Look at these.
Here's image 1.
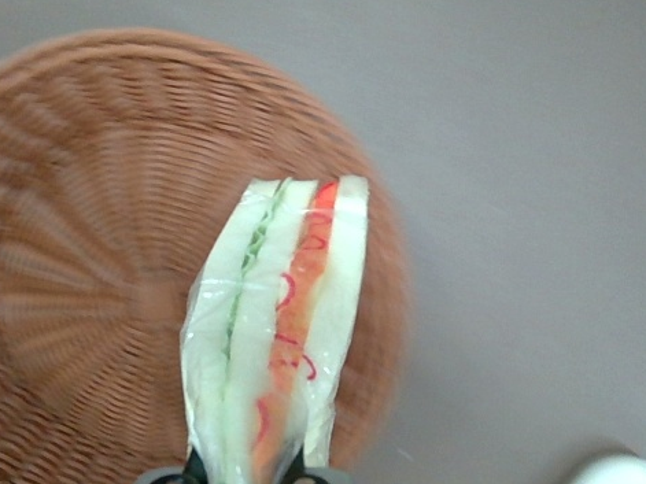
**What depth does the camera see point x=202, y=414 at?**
13.0 cm.

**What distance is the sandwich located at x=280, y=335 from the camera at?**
14.3 cm.

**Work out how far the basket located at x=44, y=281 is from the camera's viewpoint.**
32.4 cm.

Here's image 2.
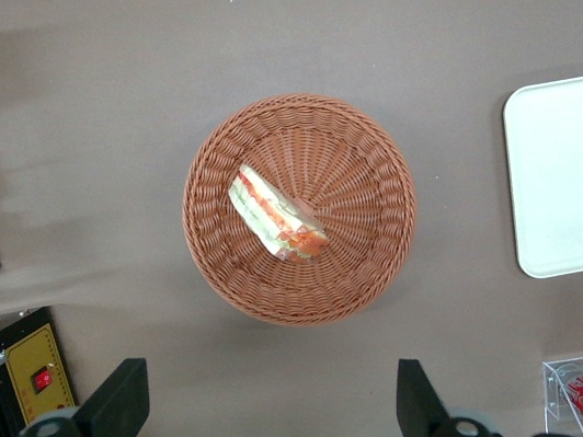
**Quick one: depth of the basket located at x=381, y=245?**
56.1 cm.

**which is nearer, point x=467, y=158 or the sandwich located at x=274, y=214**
The sandwich located at x=274, y=214.

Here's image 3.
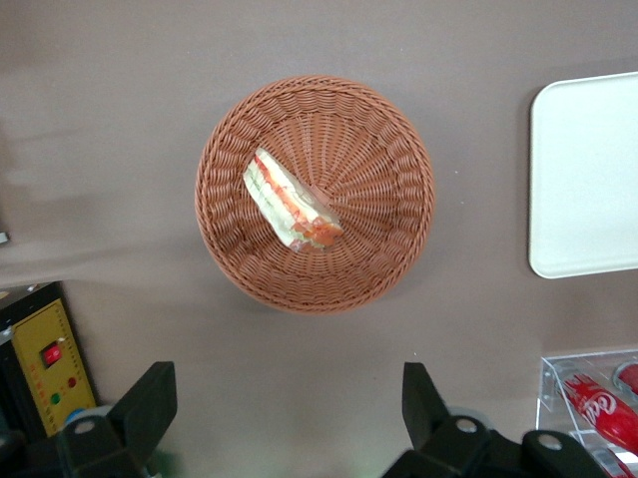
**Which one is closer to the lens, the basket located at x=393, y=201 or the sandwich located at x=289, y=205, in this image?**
The sandwich.

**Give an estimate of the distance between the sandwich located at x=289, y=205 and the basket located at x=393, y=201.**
16.2 cm.

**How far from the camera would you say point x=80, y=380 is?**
55.6 cm.

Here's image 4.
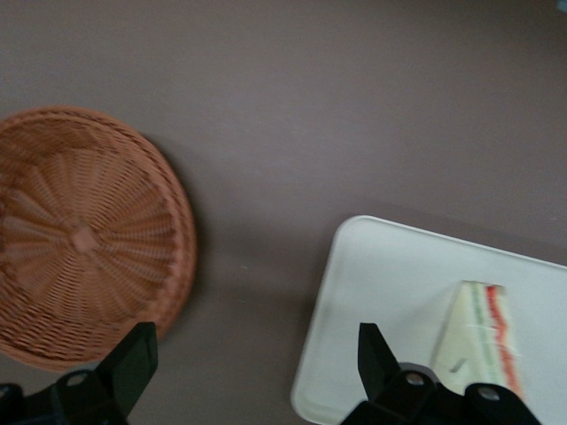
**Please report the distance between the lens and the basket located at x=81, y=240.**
41.0 cm.

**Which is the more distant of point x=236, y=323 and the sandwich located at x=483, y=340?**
Point x=236, y=323.

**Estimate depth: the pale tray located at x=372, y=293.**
41.1 cm.

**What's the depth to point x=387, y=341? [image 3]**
57.8 cm.

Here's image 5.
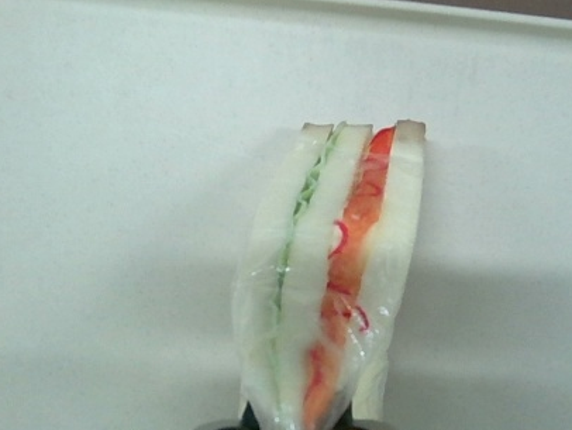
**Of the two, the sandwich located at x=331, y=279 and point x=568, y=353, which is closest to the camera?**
The sandwich located at x=331, y=279.

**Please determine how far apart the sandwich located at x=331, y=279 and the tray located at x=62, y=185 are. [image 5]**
13.3 cm.

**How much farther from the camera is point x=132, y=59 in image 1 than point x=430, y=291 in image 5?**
5.8 cm.

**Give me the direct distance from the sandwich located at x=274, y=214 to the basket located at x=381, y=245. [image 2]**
16.5 cm.

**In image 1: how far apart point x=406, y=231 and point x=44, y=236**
22.6 cm.

